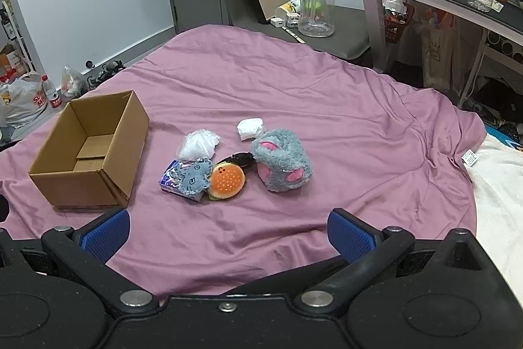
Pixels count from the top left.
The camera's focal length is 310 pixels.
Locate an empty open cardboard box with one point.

(x=91, y=152)

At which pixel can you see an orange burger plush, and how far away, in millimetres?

(x=228, y=182), 425 millimetres

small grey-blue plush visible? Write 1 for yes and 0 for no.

1

